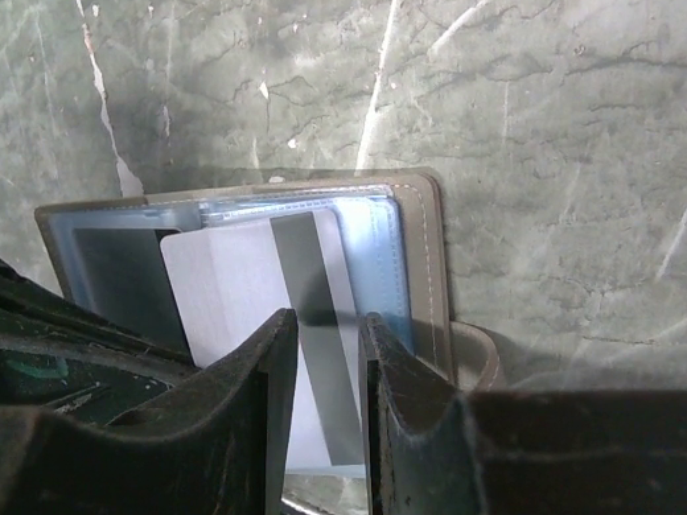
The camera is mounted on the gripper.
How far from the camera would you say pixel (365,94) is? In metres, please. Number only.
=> 0.135
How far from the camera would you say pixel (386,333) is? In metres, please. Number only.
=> 0.123
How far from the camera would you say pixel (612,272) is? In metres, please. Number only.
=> 0.115
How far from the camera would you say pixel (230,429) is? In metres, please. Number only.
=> 0.069
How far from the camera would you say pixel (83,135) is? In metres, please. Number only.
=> 0.215
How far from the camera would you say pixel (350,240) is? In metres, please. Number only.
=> 0.145
